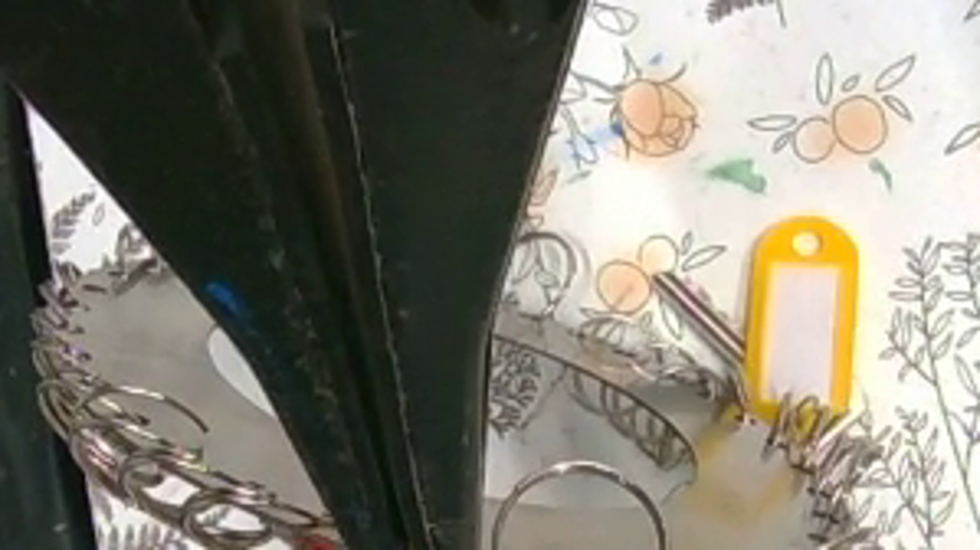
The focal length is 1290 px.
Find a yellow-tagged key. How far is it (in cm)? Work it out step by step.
Position in the image: (798, 312)
Edges: (801, 217), (801, 401)
Size in pixels = 401 - 217 = 184 px
Actual size ≈ 4.0 cm
Distance from the camera = focal length × actual size / size in pixels = 1290 × 4.0 / 184 = 28.0 cm
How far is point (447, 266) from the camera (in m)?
0.104
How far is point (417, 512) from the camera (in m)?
0.133
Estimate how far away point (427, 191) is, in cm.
9.6
